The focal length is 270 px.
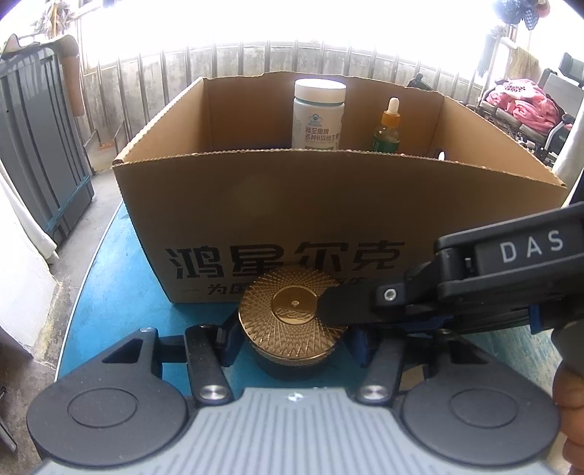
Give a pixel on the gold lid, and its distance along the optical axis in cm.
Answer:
(288,311), 12.7 cm

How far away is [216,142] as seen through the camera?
30.7cm

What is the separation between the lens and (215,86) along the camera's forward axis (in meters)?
0.260

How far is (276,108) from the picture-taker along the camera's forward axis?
0.285 metres

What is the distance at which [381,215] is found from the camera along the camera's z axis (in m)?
0.140

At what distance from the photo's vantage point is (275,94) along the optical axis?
274 mm

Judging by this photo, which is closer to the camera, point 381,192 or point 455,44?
point 381,192

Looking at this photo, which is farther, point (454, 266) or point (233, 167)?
point (233, 167)

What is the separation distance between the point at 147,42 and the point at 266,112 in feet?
5.016

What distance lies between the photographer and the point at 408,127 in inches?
12.23

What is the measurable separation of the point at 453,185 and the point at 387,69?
1645 millimetres

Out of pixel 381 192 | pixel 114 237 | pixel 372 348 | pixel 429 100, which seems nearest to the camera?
pixel 372 348

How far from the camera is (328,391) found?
0.062 metres

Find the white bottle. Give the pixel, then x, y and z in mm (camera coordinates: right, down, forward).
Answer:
(319, 113), at (25, -133, 244)

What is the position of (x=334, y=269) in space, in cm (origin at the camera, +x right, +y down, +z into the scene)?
(2.5, 1.3, 17.0)

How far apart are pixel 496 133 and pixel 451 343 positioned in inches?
10.01

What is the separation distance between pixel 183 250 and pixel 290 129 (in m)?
0.224

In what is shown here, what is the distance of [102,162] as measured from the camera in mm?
1227

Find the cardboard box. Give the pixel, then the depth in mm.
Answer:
(329, 205), 131 mm

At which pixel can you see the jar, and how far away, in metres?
[292, 329], 0.121 metres

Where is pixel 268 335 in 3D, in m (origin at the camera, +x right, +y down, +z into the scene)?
(-0.012, 0.039, 0.120)

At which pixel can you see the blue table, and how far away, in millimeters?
(120,292), 180 millimeters
